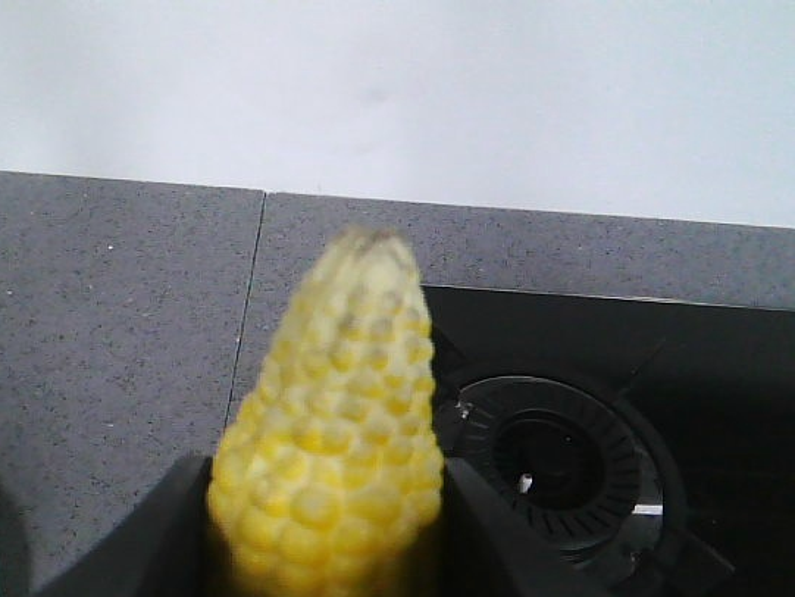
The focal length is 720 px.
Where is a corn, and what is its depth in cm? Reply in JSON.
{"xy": [322, 493], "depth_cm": 9.4}
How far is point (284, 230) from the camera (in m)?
0.63
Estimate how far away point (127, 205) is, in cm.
63.8
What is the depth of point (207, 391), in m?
0.52
